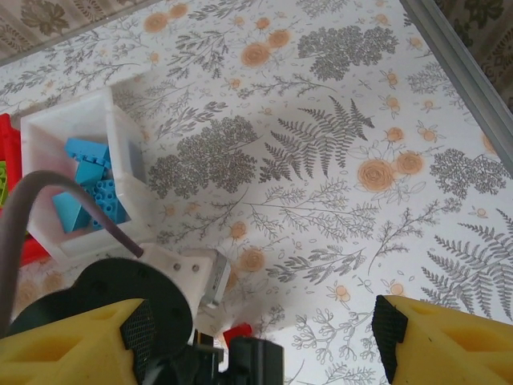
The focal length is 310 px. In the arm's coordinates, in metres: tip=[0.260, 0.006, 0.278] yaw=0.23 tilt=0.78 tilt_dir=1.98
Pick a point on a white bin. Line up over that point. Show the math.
White bin: at (128, 160)
Spot straight below the gripper: (303, 300)
Offset right in the picture ≈ -0.192 m
Offset up in the picture ≈ 0.160 m
Picture right, in the arm's axes = (cos(yaw), sin(yaw)) = (cos(0.23), sin(0.23)) = (0.974, 0.228)
Picture up, in the arm's axes = (-sin(yaw), cos(yaw)) = (-0.228, 0.974)
Move = offset right × picture right + offset up × picture up = -0.192 × (0.974, 0.228) + 0.160 × (-0.228, 0.974) = (-0.223, 0.112) m
Goal = tip + move = (0.260, 0.006) + (-0.223, 0.112) = (0.037, 0.118) m
Distance to move = √((-0.223)² + 0.112²) = 0.250 m
Already lined up (within 0.02 m)? 0.250 ≥ 0.02, so no
